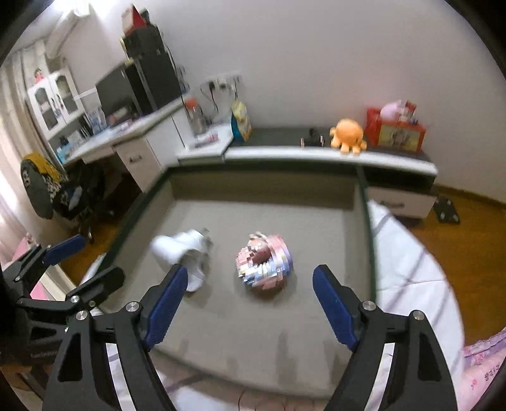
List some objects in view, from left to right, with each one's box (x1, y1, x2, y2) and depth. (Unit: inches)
1. black computer monitor: [96, 63, 151, 118], 38.1 in
2. gray tray: [102, 163, 375, 397], 5.6 in
3. white cabinet: [115, 138, 163, 192], 35.9 in
4. white cabinet: [145, 116, 185, 169], 37.0 in
5. white plastic object: [150, 230, 210, 292], 7.0 in
6. clear bottle: [185, 97, 208, 136], 43.4 in
7. colorful round object: [236, 232, 293, 291], 6.9 in
8. orange octopus plush toy: [330, 119, 367, 154], 29.9 in
9. red box: [364, 107, 426, 153], 27.3 in

